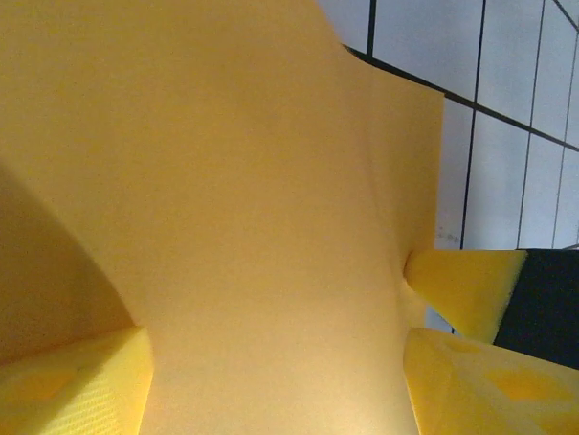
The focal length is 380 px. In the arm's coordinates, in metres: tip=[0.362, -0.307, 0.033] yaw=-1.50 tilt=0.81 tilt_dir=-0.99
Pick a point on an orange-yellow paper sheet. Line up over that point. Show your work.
Orange-yellow paper sheet: pixel (194, 171)
Going straight down, the gripper lands at: (223, 318)
Offset right in the picture ≈ -0.009 m
Offset up in the picture ≈ 0.043 m
Picture right, in the arm's axes = (cos(yaw), sin(yaw)) = (cos(-1.50), sin(-1.50)) = (0.071, -0.997)
Picture up, in the arm's axes = (-sin(yaw), cos(yaw)) = (0.997, 0.071)
Move = offset right × picture right + offset up × picture up = -0.009 × (0.071, -0.997) + 0.043 × (0.997, 0.071) = (0.042, 0.012) m
Target = tip + move = (0.362, -0.307) + (0.042, 0.012) = (0.404, -0.295) m
Distance to move = √(0.042² + 0.012²) = 0.044 m
Lined up already (within 0.02 m)? 0.044 ≥ 0.02, so no
